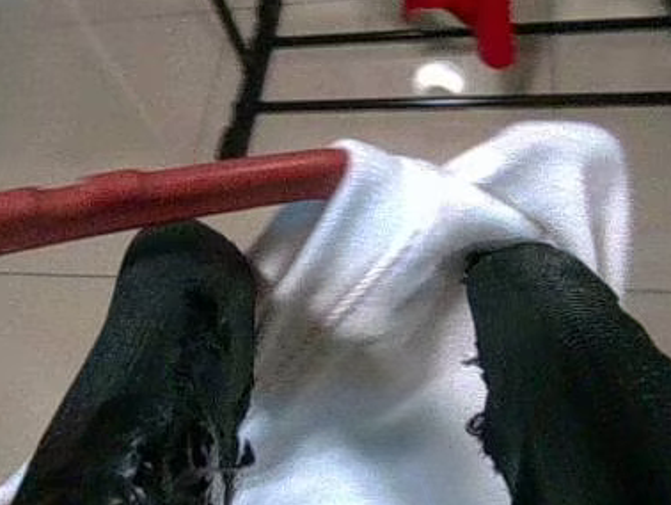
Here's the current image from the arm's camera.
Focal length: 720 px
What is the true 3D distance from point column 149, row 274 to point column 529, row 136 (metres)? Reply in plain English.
I'd say 0.056 m.
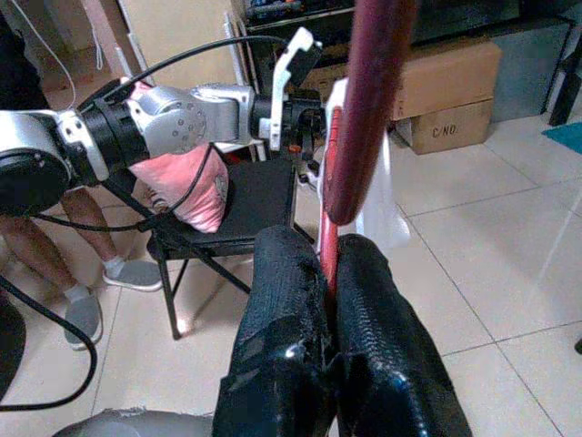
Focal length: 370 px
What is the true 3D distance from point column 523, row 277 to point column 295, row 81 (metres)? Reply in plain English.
I'd say 1.006 m.
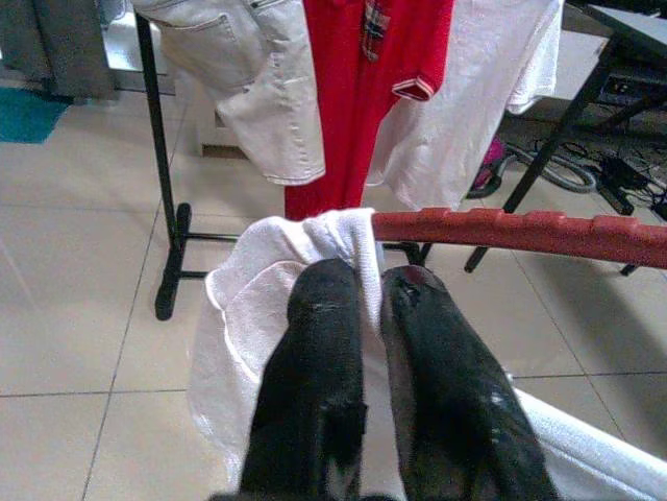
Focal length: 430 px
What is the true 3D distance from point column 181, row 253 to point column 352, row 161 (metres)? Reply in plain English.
I'd say 0.495 m.
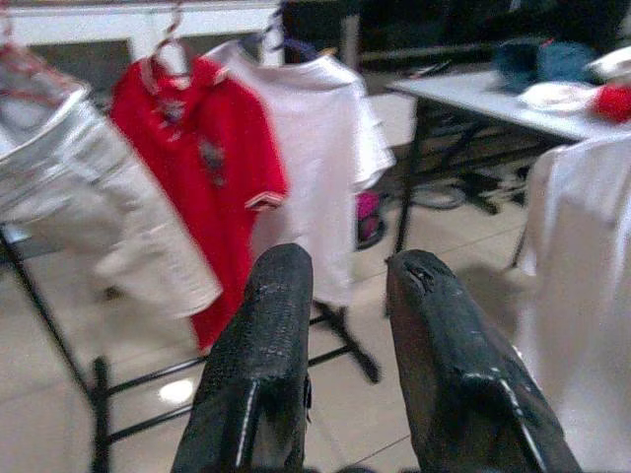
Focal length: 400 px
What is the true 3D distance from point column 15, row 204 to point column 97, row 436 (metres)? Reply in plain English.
I'd say 0.577 m.
